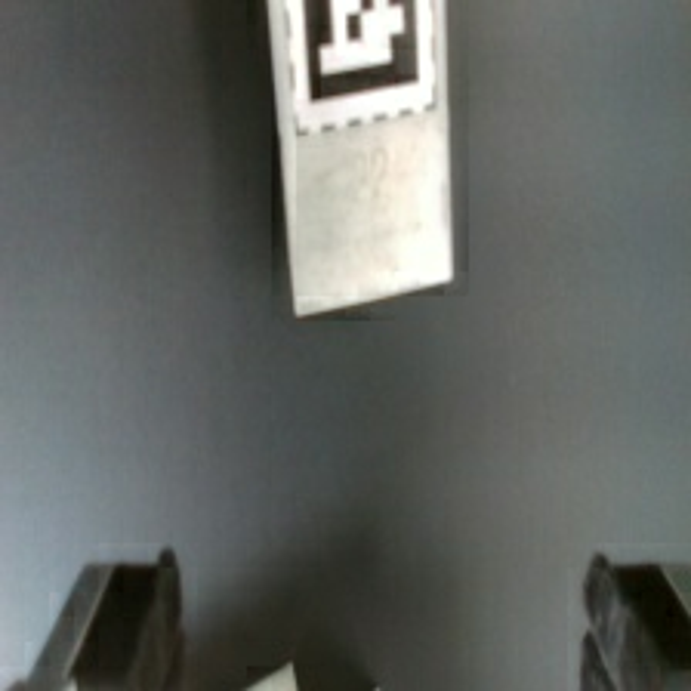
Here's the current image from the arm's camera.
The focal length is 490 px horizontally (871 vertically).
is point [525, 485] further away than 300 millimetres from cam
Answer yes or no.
no
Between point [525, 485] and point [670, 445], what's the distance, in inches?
1.8
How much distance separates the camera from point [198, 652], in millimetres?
129
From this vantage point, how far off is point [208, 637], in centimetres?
12.9
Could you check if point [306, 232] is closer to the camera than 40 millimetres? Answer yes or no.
no
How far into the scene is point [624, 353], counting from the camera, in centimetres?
13.8
